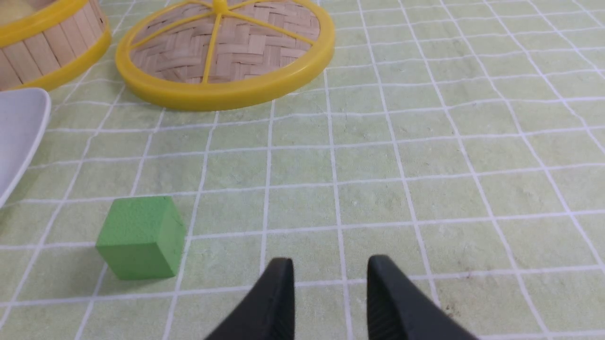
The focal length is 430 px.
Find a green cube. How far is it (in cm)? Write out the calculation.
Pixel: (141, 237)
Edges: (97, 241), (186, 235)
Apparent size = √((186 - 97)² + (241 - 235)²) = 89 px
Real size ≈ 5.3 cm
Distance = focal length · real size / apparent size = 430 · 5.3 / 89 = 25.6 cm
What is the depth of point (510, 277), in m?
0.248
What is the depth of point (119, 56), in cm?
42.8
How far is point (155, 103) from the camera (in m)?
0.389
